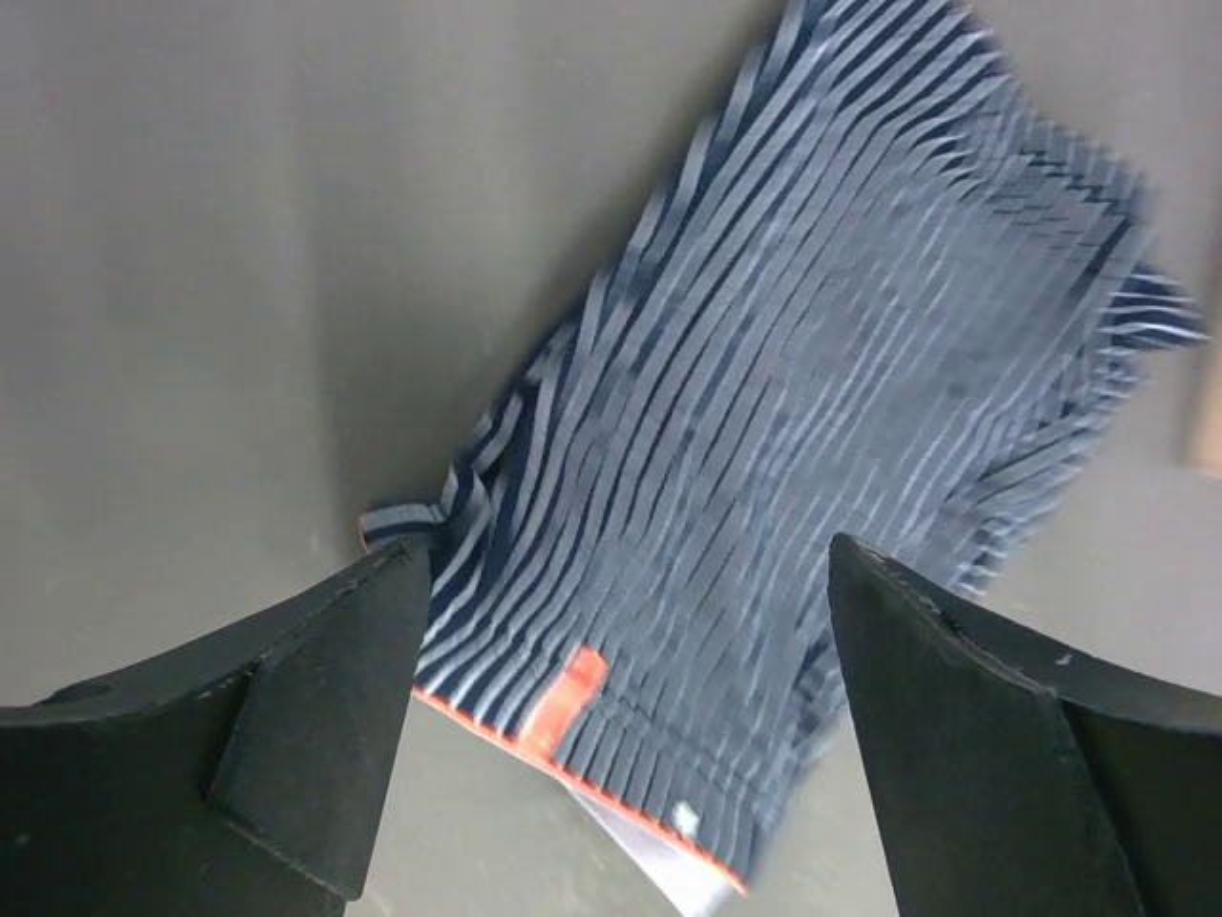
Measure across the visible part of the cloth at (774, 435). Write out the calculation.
Physical span ≈ 24.8 cm
Edge pixels: (514, 749), (1039, 117)
Apparent span = √((1039 - 514)² + (749 - 117)²) = 822 px
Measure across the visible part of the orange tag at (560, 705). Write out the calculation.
Physical span ≈ 3.2 cm
Edge pixels: (525, 756), (597, 653)
Apparent span = √((597 - 525)² + (756 - 653)²) = 126 px
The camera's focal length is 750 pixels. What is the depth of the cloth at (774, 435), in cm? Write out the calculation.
Depth = focal length × physical span / apparent span = 750 × 24.8 / 822 = 22.6 cm
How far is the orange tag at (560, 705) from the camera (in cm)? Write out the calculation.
Depth = focal length × physical span / apparent span = 750 × 3.2 / 126 = 19.0 cm
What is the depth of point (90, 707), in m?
0.067
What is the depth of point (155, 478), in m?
0.157
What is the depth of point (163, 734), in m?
0.066
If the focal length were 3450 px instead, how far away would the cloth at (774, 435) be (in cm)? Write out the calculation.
Depth = focal length × physical span / apparent span = 3450 × 24.8 / 822 = 104.1 cm
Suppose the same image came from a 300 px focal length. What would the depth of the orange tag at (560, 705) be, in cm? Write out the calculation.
Depth = focal length × physical span / apparent span = 300 × 3.2 / 126 = 7.6 cm
